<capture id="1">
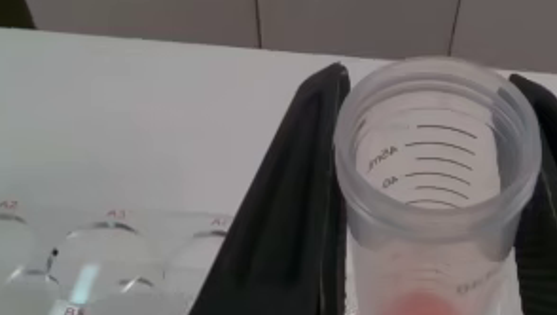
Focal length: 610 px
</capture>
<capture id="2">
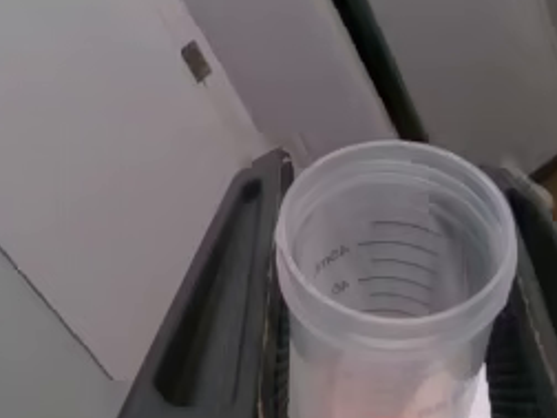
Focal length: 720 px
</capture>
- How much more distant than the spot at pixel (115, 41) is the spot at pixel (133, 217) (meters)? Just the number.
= 0.141
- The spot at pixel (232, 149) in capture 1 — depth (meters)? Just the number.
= 0.324
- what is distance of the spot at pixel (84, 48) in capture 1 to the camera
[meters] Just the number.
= 0.384
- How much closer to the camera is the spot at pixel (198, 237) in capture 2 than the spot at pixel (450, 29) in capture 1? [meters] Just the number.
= 0.208
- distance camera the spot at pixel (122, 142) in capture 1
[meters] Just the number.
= 0.330
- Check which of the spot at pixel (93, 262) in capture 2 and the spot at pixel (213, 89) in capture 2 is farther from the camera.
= spot at pixel (93, 262) in capture 2
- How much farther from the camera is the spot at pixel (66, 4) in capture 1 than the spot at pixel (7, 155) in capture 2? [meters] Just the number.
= 0.180
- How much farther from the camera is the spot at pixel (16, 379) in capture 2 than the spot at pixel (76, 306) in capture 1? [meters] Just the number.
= 0.852
